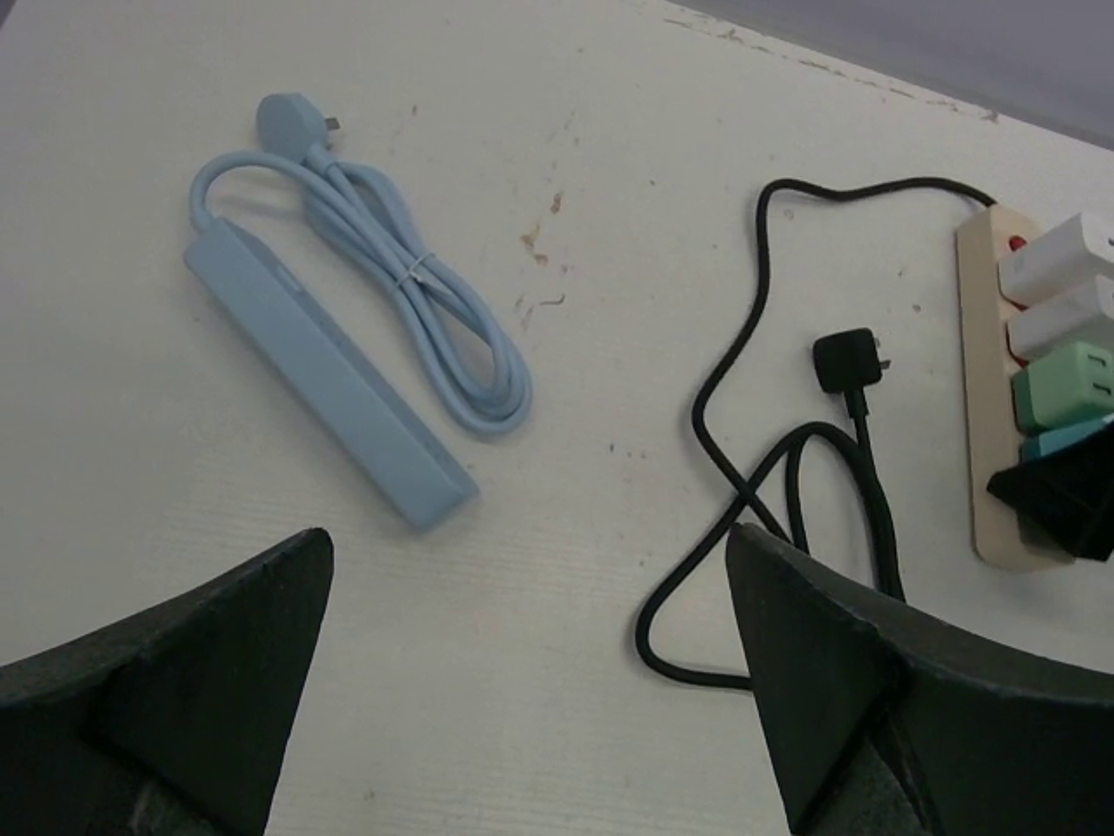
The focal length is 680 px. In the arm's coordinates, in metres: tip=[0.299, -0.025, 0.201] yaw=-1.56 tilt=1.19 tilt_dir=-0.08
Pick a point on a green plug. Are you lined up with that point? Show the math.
Green plug: at (1066, 391)
Going straight down, the gripper lands at: (454, 602)
Offset right in the picture: about 0.330 m
Offset up in the picture: about 0.117 m
Picture right, in the arm's axes = (cos(yaw), sin(yaw)) = (cos(-1.56), sin(-1.56)) = (0.011, -1.000)
Picture up, in the arm's axes = (-sin(yaw), cos(yaw)) = (1.000, 0.011)
Move = offset right * picture right + offset up * picture up = 0.330 * (0.011, -1.000) + 0.117 * (1.000, 0.011) = (0.121, -0.329) m
Goal = tip + move = (0.299, -0.025) + (0.121, -0.329) = (0.420, -0.354) m
Distance to move = sqrt(0.121^2 + (-0.329)^2) = 0.351 m
Lined up (within 0.02 m)? 0.351 >= 0.02, so no
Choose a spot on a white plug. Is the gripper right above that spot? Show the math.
White plug: at (1073, 253)
Going straight down, the gripper lands at: (454, 602)
Offset right in the picture: about 0.356 m
Offset up in the picture: about 0.208 m
Picture right, in the arm's axes = (cos(yaw), sin(yaw)) = (cos(-1.56), sin(-1.56)) = (0.011, -1.000)
Picture up, in the arm's axes = (-sin(yaw), cos(yaw)) = (1.000, 0.011)
Move = offset right * picture right + offset up * picture up = 0.356 * (0.011, -1.000) + 0.208 * (1.000, 0.011) = (0.212, -0.354) m
Goal = tip + move = (0.299, -0.025) + (0.212, -0.354) = (0.511, -0.379) m
Distance to move = sqrt(0.212^2 + (-0.354)^2) = 0.413 m
Lined up (within 0.02 m)? 0.413 >= 0.02, so no
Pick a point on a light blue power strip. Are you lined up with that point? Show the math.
Light blue power strip: at (357, 209)
Going straight down, the gripper lands at: (454, 602)
Offset right in the picture: about -0.063 m
Offset up in the picture: about 0.195 m
Picture right, in the arm's axes = (cos(yaw), sin(yaw)) = (cos(-1.56), sin(-1.56)) = (0.011, -1.000)
Picture up, in the arm's axes = (-sin(yaw), cos(yaw)) = (1.000, 0.011)
Move = offset right * picture right + offset up * picture up = -0.063 * (0.011, -1.000) + 0.195 * (1.000, 0.011) = (0.194, 0.065) m
Goal = tip + move = (0.299, -0.025) + (0.194, 0.065) = (0.493, 0.040) m
Distance to move = sqrt(0.194^2 + 0.065^2) = 0.205 m
Lined up (within 0.02 m)? 0.205 >= 0.02, so no
